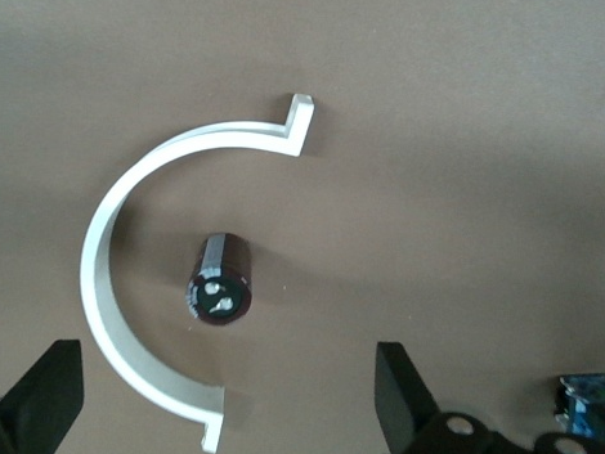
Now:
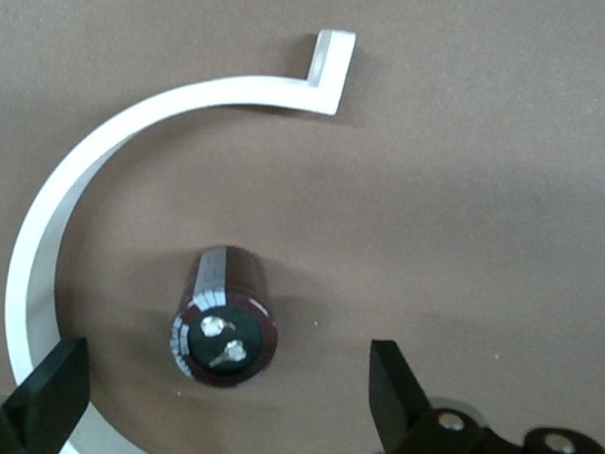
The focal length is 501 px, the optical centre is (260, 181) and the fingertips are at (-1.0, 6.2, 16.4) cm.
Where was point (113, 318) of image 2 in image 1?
[148, 275]
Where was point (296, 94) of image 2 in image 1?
[273, 142]
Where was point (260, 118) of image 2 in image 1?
[251, 152]
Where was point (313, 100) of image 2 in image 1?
[284, 147]
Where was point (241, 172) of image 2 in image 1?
[237, 185]
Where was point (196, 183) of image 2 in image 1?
[206, 190]
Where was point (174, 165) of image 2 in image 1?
[191, 178]
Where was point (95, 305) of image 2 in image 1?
[136, 266]
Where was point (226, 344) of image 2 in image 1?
[220, 299]
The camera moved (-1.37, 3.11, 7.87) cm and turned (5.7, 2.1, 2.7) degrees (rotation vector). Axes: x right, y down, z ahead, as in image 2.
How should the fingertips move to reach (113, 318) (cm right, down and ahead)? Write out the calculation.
Same point in image 1: (148, 275)
Lens distortion: small
With the camera's turn undone = (148, 275) rotated by (-5.7, -2.1, -2.7) degrees = (131, 335)
Disparity in x = 131 − 113 = 18 px
Pixels from centre = 131 − 260 = -129 px
Depth = (focal length × move right − pixels from centre × move ahead) / disparity = (501 × (-1.37) − (-129) × 7.87) / 18 = (-686.37 − (-1015.23)) / 18 = 328.86 / 18 = 18.3 cm
Right of the camera = (x − centre x) × depth / focal length = (113 − 260) × 18.3 / 501 = -5.4 cm
Down from the camera = (y − centre y) × depth / focal length = (318 − 181) × 18.3 / 501 = 5.0 cm
Offset = (right, down, depth) − fingertips = (-5.4, 5.0, 18.3) − (-1.0, 6.2, 16.4) = (-4.4, -1.2, 1.9) cm
Between the fingers? no
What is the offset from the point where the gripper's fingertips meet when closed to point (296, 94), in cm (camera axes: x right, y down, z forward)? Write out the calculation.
Same point in image 1: (273, 142)
Lens distortion: small
With the camera's turn undone = (273, 142) rotated by (-5.7, -2.1, -2.7) degrees = (254, 192)
Disparity in y = 192 − 94 = 98 px
Pixels from centre = 192 − 181 = 11 px
Depth = (focal length × move down − pixels from centre × move ahead) / disparity = (501 × 3.11 − 11 × 7.87) / 98 = (1558.11 − 86.57) / 98 = 1471.54 / 98 = 15.0 cm
Right of the camera = (x − centre x) × depth / focal length = (296 − 260) × 15.0 / 501 = 1.1 cm
Down from the camera = (y − centre y) × depth / focal length = (94 − 181) × 15.0 / 501 = -2.6 cm
Offset = (right, down, depth) − fingertips = (1.1, -2.6, 15.0) − (-1.0, 6.2, 16.4) = (2.1, -8.8, -1.4) cm
Between the fingers? no
